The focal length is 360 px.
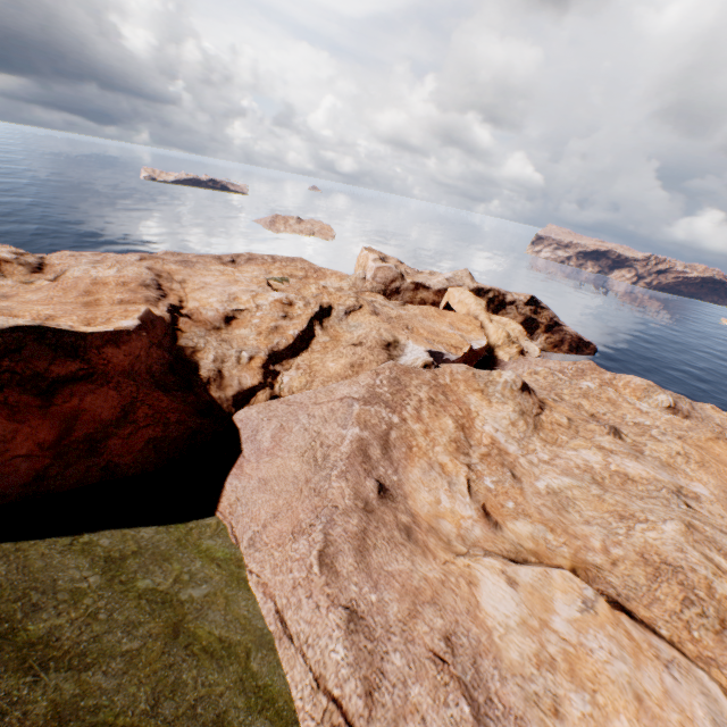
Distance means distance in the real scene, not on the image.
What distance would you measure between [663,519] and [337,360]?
25.6m

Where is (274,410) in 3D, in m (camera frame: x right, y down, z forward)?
(-6.65, 3.52, 27.12)

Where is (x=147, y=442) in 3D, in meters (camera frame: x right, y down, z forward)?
(-12.16, 4.44, 20.42)

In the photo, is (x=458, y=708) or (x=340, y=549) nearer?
(x=458, y=708)

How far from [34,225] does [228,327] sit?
77.0 m

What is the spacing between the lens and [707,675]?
47.6 ft

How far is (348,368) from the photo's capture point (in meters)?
32.7

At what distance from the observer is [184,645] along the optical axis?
461 inches

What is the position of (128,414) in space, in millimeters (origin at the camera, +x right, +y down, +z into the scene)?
(-12634, 2723, 19578)

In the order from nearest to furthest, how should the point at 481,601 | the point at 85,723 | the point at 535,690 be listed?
the point at 85,723
the point at 535,690
the point at 481,601

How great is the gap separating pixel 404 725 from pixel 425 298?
2429 inches

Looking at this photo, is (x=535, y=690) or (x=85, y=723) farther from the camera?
(x=535, y=690)

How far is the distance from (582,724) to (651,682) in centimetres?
394

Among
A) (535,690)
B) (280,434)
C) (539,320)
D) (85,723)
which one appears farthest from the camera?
(539,320)

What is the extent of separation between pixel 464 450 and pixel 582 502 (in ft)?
24.8

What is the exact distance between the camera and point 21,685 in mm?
8773

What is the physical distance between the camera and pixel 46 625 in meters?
10.3

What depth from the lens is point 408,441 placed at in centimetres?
2364

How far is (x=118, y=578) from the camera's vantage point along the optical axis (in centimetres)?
1298

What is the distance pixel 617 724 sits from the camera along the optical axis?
40.2ft

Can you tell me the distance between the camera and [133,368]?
2073 cm

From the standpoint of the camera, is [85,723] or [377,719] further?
[377,719]

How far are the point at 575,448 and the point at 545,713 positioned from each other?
19.9 metres
